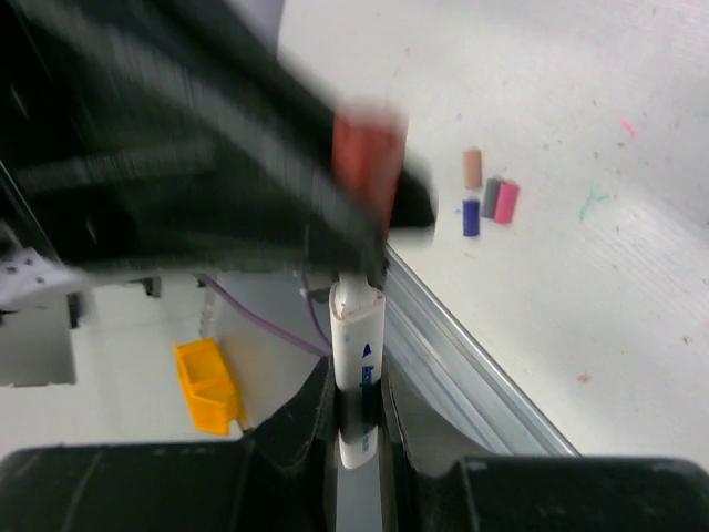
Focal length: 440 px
The pink cap at (506, 202) lies at a distance from the purple cap at (470, 217) of about 0.04 m.
The peach cap at (473, 170) lies at a distance from the thin white pen barrel at (359, 366) of about 0.29 m.
The surface at (281, 402) lies at a distance from the surface at (490, 339) of about 0.44 m.
The surface at (279, 156) lies at a distance from the surface at (603, 68) of about 0.28 m.
The surface at (578, 180) lies at a distance from the surface at (365, 482) of about 0.43 m.
The depth of the peach cap at (473, 170) is 0.36 m.
